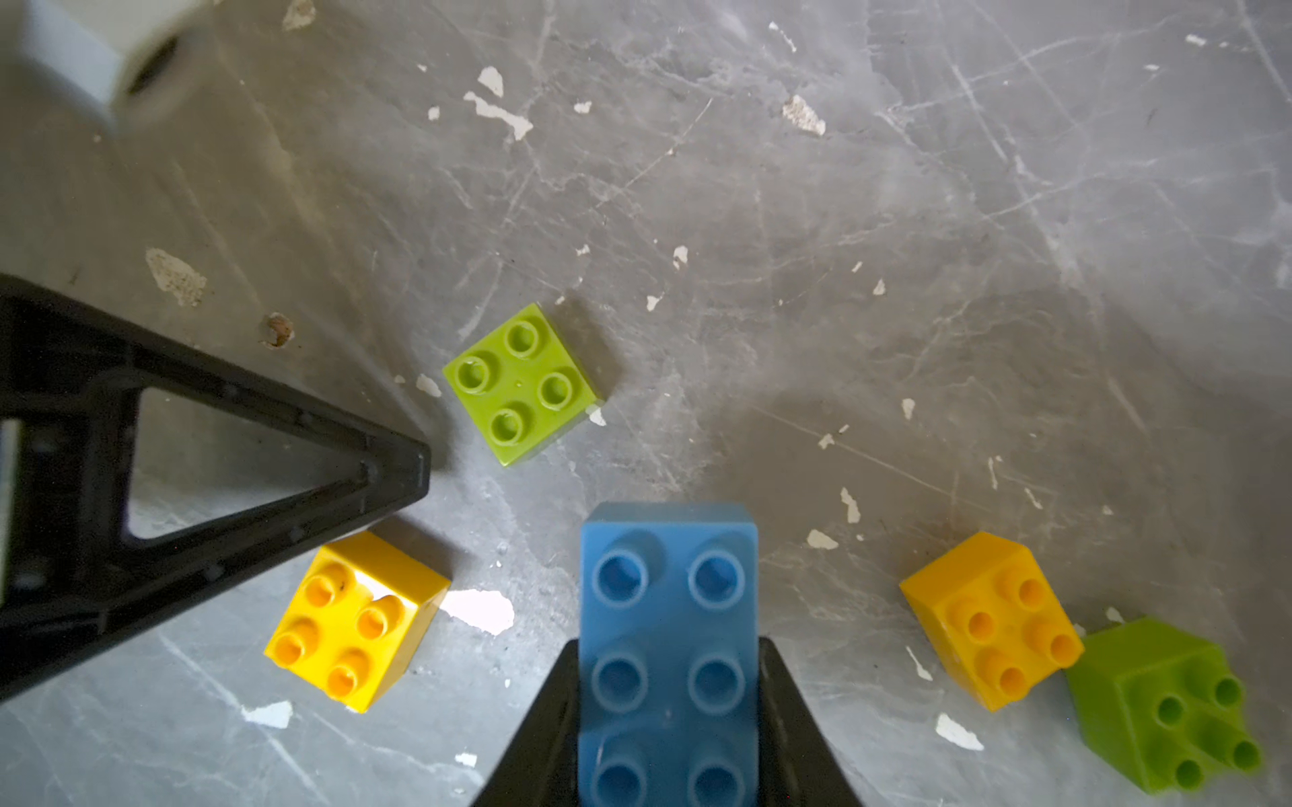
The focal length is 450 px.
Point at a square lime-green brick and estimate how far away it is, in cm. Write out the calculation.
Pixel: (522, 388)
Edge pixels: (486, 335), (554, 435)
Size in pixels = √((554 − 486)² + (435 − 335)²) = 121 px
True size ≈ 3.3 cm
Distance from the camera = focal length × true size ÷ size in pixels = 450 × 3.3 ÷ 121 = 12.3 cm
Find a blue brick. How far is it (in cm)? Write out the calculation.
Pixel: (670, 559)
Edge pixels: (579, 655), (756, 655)
Size in pixels = 756 − 579 = 177 px
True size ≈ 3.0 cm
Distance from the camera = focal length × true size ÷ size in pixels = 450 × 3.0 ÷ 177 = 7.6 cm
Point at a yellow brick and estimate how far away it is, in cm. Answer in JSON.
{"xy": [984, 603], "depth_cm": 12.7}
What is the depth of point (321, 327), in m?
0.146
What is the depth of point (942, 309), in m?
0.150
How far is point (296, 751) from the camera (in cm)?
14.2
